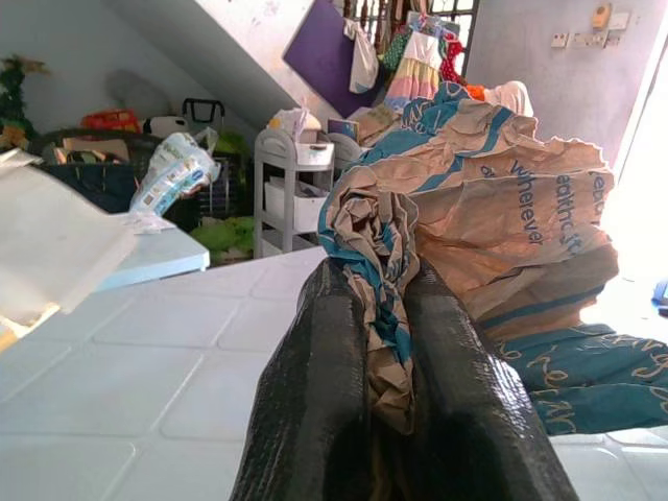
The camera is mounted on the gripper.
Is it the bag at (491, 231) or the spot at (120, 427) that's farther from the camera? The spot at (120, 427) is further away.
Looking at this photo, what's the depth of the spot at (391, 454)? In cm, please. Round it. 6 cm or so.
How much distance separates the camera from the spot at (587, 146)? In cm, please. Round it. Around 12 cm.
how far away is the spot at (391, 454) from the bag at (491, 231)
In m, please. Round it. Somewhere around 0.06 m.
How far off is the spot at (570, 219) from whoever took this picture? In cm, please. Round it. That's 11 cm.
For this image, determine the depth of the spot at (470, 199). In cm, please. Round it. Maybe 11 cm.
